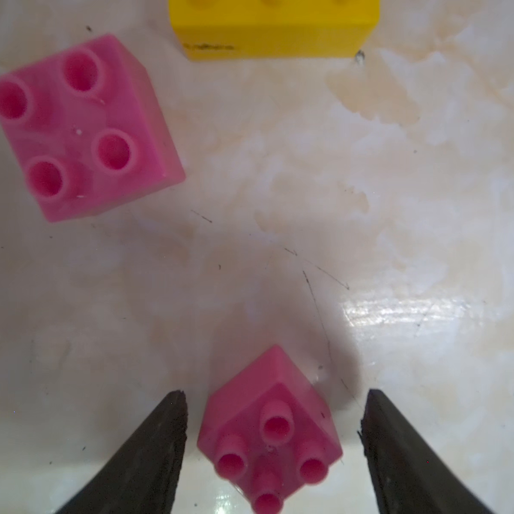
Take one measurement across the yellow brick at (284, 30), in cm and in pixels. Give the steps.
True span ≈ 4.6 cm
Edge pixels: (174, 30), (372, 30)
Apparent span = 372 - 174 = 198 px
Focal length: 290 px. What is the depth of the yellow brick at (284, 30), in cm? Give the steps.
Distance = focal length · true span / apparent span = 290 · 4.6 / 198 = 6.7 cm
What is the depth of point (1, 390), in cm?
9.2
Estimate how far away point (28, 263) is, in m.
0.085
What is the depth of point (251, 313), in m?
0.092
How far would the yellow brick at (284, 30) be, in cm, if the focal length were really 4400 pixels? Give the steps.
Distance = focal length · true span / apparent span = 4400 · 4.6 / 198 = 102.2 cm
